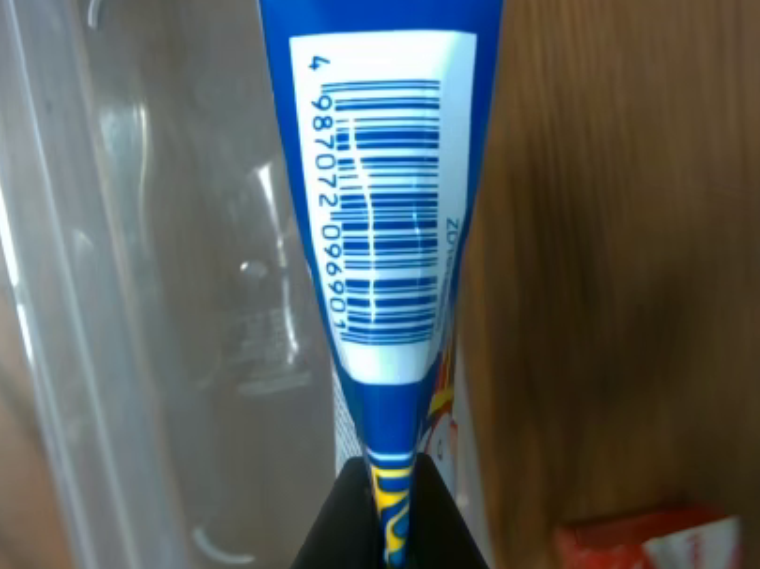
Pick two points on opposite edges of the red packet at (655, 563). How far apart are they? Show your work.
True size ≈ 9.2 cm
Opposite edges: (563, 563), (738, 563)
Size in the image = 738 - 563 = 175 px
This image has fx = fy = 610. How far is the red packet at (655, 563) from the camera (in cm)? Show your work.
Depth = focal length × true size / size in the image = 610 × 9.2 / 175 = 32.1 cm
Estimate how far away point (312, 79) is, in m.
0.07
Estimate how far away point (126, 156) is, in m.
0.28
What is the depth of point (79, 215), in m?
0.27
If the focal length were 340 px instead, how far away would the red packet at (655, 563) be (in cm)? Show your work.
Depth = focal length × true size / size in the image = 340 × 9.2 / 175 = 17.9 cm
